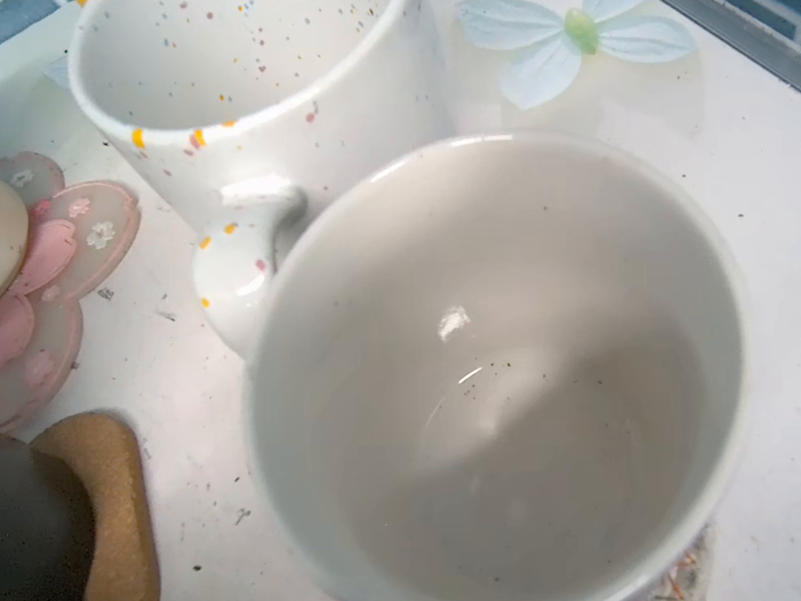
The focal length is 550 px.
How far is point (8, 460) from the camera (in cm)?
16.9
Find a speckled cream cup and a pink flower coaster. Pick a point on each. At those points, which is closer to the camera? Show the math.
Speckled cream cup: at (256, 40), depth: about 18.2 cm
Pink flower coaster: at (42, 319), depth: about 23.7 cm
Depths: 18.2 < 23.7
Answer: speckled cream cup
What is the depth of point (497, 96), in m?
0.250
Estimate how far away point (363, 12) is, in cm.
17.6
